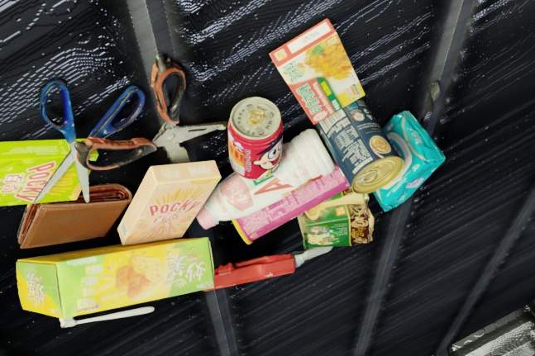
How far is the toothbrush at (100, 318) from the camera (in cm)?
124.1
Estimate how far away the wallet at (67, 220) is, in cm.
93.3
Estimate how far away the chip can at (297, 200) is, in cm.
108.4
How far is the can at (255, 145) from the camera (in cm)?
92.4
